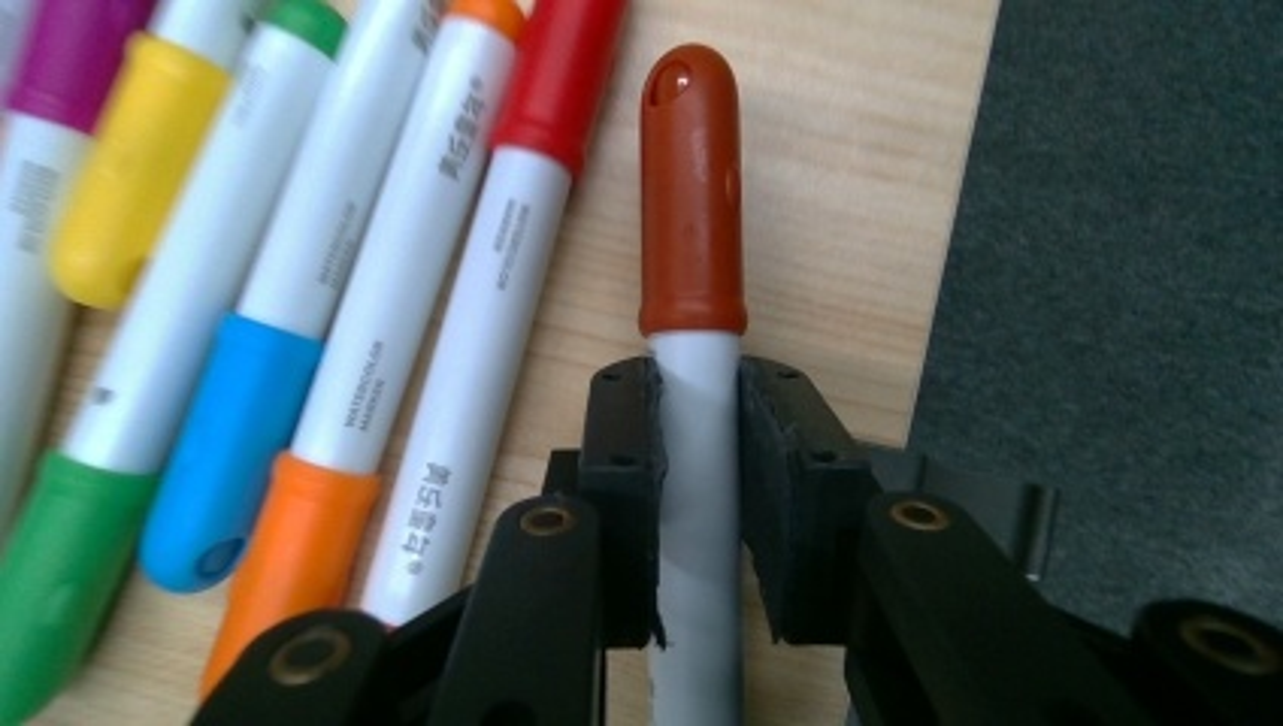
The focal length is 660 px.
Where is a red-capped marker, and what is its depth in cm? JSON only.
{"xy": [549, 46], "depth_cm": 11.4}
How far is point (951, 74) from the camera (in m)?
0.13
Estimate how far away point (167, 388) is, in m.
0.11
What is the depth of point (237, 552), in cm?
11.4
